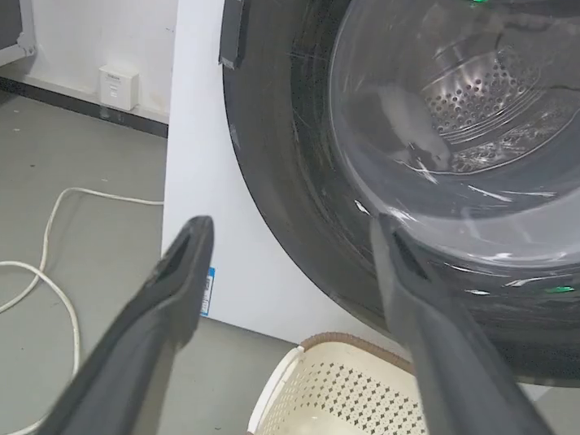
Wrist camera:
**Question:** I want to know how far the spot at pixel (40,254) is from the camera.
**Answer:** 713 mm

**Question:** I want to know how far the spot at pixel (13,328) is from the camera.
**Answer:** 595 mm

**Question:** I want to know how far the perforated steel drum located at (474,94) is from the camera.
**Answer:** 406 mm

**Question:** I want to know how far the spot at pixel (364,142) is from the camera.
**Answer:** 445 mm

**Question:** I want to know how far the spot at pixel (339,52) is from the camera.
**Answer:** 383 mm

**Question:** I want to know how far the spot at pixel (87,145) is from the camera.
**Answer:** 1007 mm

